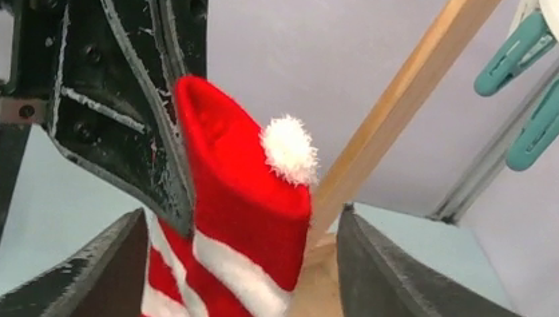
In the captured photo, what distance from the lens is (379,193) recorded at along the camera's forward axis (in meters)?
0.99

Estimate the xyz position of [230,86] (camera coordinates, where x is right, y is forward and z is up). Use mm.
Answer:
(-69, 803, 100)

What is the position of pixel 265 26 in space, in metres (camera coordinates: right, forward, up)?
(-0.019, 0.754, 0.173)

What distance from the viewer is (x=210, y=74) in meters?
0.79

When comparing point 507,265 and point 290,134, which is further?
point 507,265

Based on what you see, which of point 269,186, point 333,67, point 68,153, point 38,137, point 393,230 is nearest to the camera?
point 269,186

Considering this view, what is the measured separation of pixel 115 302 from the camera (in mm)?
117

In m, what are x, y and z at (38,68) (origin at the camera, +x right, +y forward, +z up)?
(-0.091, 0.212, 0.034)

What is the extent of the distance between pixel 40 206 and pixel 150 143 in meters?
0.48

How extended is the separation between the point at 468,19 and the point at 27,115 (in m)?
0.37

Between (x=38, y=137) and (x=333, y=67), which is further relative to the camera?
(x=333, y=67)

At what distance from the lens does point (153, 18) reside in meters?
0.19

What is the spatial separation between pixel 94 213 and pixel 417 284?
1.938 feet

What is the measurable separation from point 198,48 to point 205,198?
7.3cm

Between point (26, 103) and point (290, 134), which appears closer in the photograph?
point (290, 134)

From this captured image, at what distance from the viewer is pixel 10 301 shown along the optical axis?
0.09 metres

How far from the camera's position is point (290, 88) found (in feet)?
2.69

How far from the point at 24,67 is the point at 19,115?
1.9cm

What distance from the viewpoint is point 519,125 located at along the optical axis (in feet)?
2.97

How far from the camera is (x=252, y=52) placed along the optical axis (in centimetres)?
77.6

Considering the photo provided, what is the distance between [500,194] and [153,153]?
85.0 cm

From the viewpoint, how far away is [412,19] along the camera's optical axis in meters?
0.78

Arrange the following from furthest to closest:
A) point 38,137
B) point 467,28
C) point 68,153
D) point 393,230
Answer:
point 393,230
point 38,137
point 467,28
point 68,153
